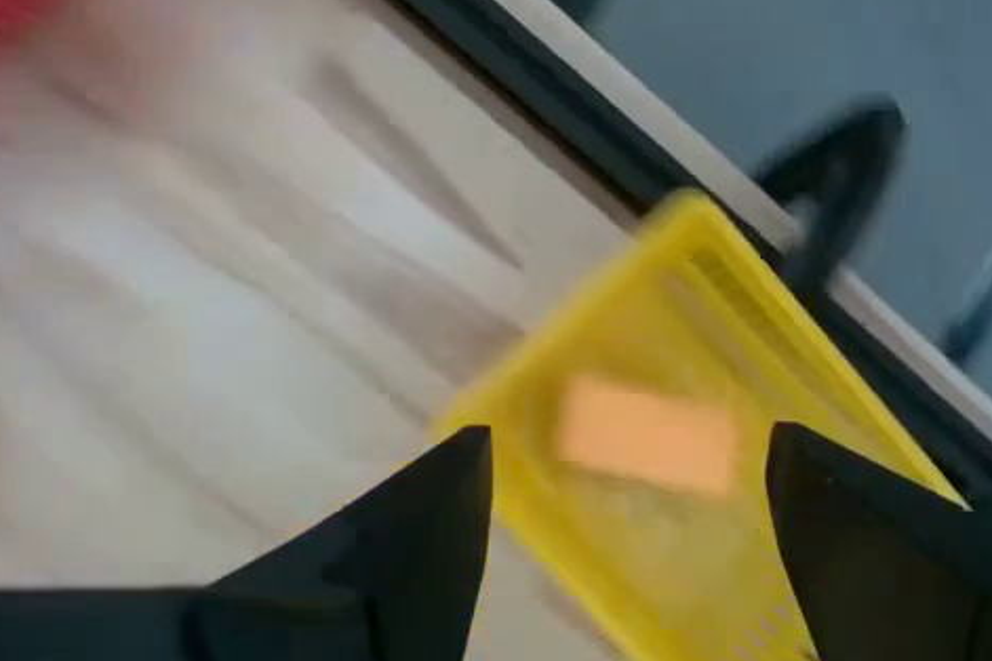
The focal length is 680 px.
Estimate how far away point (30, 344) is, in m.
0.221
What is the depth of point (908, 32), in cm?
133.4
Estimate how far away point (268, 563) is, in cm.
6.3
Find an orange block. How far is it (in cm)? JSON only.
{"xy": [645, 436], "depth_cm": 22.9}
